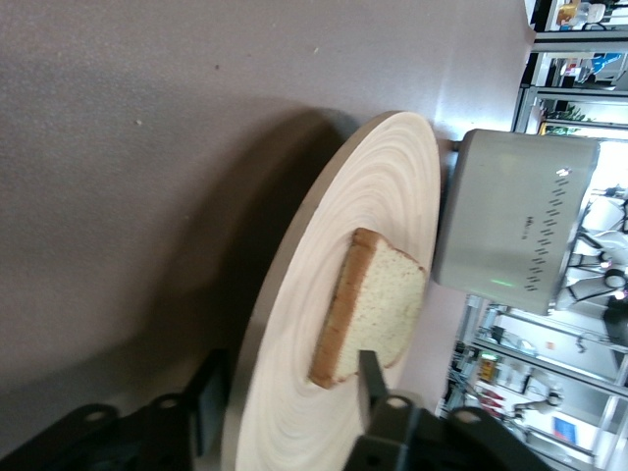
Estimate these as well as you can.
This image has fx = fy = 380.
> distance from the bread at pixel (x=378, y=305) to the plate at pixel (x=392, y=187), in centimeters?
Straight line: 8.8 centimeters.
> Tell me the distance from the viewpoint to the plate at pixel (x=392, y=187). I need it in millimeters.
Its depth is about 284 millimeters.
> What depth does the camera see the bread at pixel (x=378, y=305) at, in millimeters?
It's about 281 millimeters away.
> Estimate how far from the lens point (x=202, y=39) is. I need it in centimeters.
14.7 centimeters, roughly.
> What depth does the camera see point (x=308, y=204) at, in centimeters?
16.5 centimeters from the camera.
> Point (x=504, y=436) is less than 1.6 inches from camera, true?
no
